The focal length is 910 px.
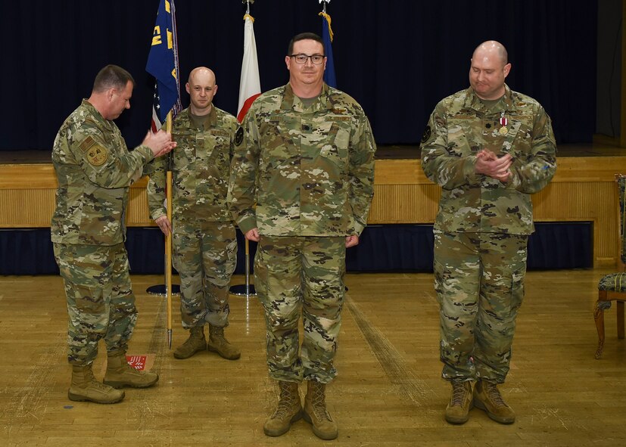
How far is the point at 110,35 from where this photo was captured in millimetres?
9203

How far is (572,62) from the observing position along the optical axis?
9727mm

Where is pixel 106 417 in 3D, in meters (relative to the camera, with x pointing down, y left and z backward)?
(0.93, 0.98, -4.32)

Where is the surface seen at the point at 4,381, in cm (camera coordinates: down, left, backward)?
(85, 166, -487)

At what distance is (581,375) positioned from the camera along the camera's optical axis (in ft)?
16.5

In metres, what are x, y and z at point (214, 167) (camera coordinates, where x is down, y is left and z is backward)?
(-0.32, 0.57, -5.24)

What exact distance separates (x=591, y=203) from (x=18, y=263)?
4.94 metres

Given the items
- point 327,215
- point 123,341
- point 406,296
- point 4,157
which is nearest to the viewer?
point 327,215

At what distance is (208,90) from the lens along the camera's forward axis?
17.1ft

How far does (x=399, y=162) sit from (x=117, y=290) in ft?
12.1

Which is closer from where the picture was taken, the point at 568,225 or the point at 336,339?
the point at 336,339

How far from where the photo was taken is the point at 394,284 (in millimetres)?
7539

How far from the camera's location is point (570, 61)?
9.72 metres

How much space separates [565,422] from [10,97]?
22.6 feet

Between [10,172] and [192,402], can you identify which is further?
[10,172]

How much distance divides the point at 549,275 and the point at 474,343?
3.72 meters

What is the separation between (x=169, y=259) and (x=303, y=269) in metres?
1.82

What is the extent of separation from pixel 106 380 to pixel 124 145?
4.06 feet

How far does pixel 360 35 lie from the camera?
937cm

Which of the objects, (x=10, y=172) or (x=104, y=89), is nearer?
(x=104, y=89)

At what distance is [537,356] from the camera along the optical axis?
539 cm

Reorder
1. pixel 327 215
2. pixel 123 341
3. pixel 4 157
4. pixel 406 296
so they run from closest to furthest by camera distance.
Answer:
pixel 327 215 < pixel 123 341 < pixel 406 296 < pixel 4 157

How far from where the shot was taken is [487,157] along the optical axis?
12.6ft
